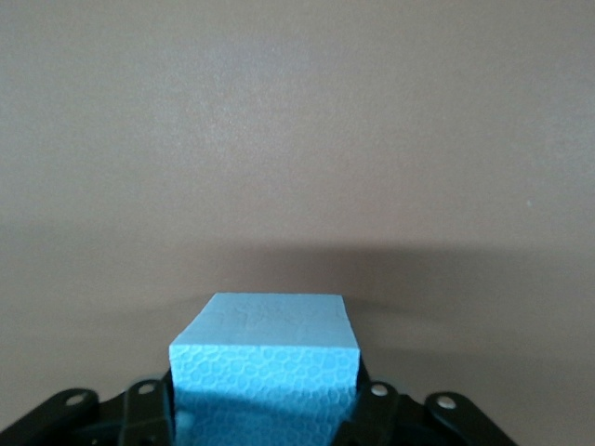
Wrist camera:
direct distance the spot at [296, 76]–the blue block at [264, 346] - 11.6 cm
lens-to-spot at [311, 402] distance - 11.7 cm
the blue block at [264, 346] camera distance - 11.6 cm
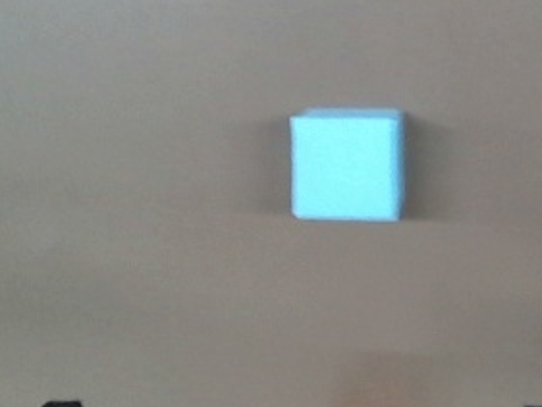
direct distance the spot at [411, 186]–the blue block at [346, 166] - 7.4 cm
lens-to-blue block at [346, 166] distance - 43.3 cm
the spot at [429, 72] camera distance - 46.9 cm
